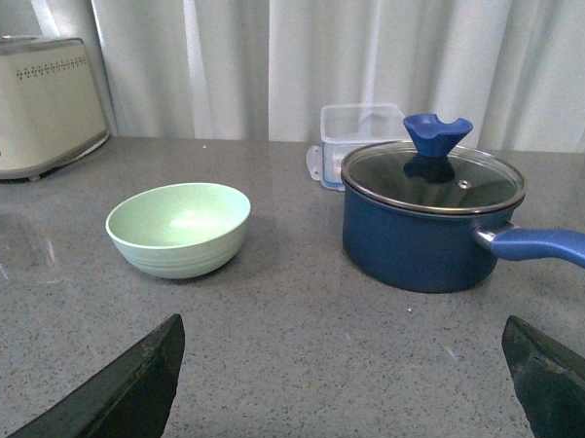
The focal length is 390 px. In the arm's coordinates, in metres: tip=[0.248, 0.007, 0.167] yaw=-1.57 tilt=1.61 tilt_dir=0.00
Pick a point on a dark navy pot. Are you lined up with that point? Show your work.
Dark navy pot: pixel (431, 217)
Going straight down, the gripper lands: below the picture
Offset right in the picture: about 0.090 m
Offset up in the picture: about 0.199 m
Picture right, in the arm's axes = (cos(yaw), sin(yaw)) = (cos(-1.57), sin(-1.57)) = (0.001, -1.000)
Picture up, in the arm's axes = (-sin(yaw), cos(yaw)) = (1.000, 0.001)
Move = offset right * picture right + offset up * picture up = 0.090 * (0.001, -1.000) + 0.199 * (1.000, 0.001) = (0.199, -0.090) m
New position = tip + move = (0.248, 0.007) + (0.199, -0.090) = (0.447, -0.083) m
Length of the move = sqrt(0.199^2 + (-0.090)^2) = 0.218 m
Lined up (within 0.02 m)? 0.218 >= 0.02, so no
